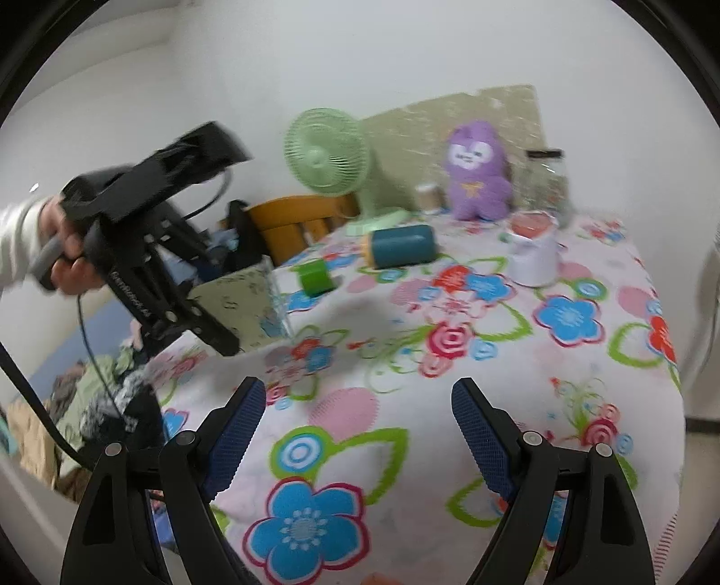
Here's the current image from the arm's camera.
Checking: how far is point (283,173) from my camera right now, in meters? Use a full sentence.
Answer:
Point (283,173) lies at roughly 0.911 m from the camera.
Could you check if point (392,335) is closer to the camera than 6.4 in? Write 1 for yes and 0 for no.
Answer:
0
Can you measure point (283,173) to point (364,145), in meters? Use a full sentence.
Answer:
From point (283,173) to point (364,145) it is 0.537 m.
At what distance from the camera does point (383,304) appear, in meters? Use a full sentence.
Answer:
From the lens, point (383,304) is about 0.341 m away.
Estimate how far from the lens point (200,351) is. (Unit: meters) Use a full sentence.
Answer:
The camera is separated from point (200,351) by 0.388 m.
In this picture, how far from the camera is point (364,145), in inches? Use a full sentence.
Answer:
The estimated depth of point (364,145) from the camera is 19.3 in.
